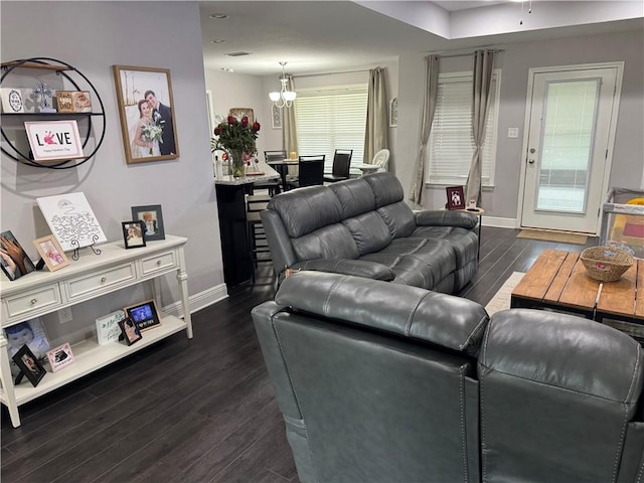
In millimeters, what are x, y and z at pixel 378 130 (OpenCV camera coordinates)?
(965, -1887, 7551)

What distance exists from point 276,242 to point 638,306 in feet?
7.00

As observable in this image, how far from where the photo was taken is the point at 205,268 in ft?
12.4

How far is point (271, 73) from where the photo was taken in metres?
8.62

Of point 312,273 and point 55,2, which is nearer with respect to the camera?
point 312,273

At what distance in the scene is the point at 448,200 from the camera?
183 inches

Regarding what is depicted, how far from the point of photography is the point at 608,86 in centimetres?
525

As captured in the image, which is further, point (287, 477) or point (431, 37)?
point (431, 37)

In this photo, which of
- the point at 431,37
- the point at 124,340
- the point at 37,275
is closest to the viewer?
the point at 37,275

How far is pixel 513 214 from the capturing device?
242 inches

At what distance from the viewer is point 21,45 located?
2436 millimetres

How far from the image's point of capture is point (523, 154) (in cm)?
590

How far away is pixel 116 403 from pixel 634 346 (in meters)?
2.47

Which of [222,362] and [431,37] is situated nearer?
[222,362]

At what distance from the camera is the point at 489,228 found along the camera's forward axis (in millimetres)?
6195

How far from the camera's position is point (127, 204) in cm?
308

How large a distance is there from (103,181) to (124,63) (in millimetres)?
799

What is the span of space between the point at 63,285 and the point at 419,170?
5.31 meters

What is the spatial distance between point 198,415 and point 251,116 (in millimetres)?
7224

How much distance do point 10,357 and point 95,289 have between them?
1.82 feet

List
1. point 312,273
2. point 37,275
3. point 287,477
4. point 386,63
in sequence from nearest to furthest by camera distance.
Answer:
point 312,273 → point 287,477 → point 37,275 → point 386,63

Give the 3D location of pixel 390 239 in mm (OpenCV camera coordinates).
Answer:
(606, -13, 3914)

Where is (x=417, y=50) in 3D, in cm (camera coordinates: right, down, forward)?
(132, -264, 616)
